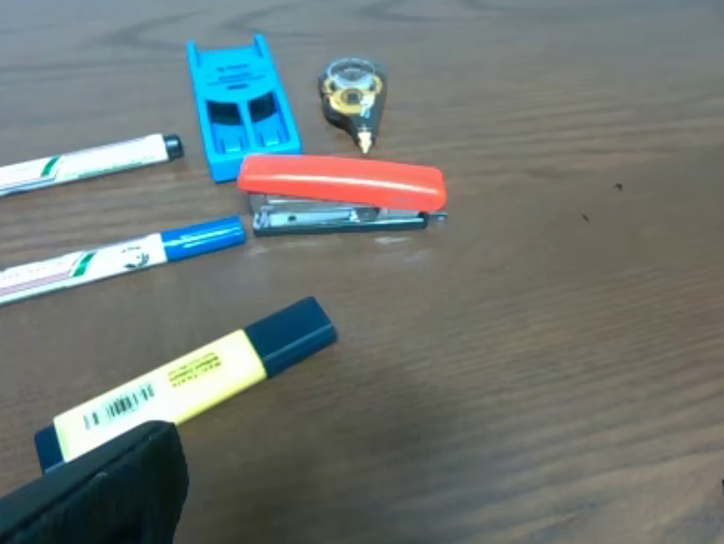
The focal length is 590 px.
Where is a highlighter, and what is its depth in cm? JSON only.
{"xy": [211, 373], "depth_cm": 23.7}
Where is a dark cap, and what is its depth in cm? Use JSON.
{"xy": [291, 333], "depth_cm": 25.2}
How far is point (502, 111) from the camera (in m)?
0.407
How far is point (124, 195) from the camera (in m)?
0.329
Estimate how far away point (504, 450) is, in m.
0.236
